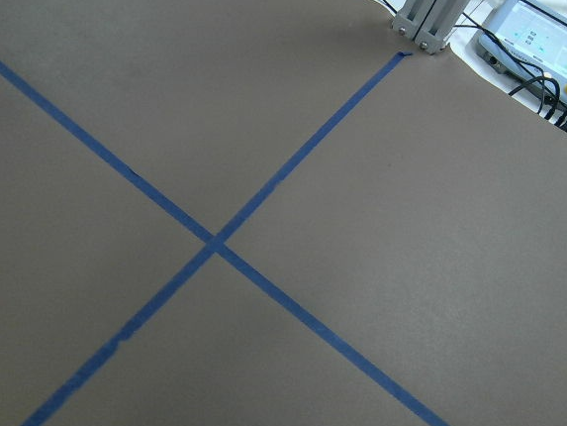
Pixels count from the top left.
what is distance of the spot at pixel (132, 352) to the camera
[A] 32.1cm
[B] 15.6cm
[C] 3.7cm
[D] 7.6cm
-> A
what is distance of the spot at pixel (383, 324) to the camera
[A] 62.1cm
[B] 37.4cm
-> B
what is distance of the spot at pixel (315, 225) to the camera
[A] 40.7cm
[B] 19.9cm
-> A
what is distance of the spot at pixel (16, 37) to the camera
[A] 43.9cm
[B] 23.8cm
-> A
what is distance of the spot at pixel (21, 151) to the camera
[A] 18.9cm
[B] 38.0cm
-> B
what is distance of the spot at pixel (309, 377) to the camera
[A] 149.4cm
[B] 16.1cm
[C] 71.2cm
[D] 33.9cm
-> D
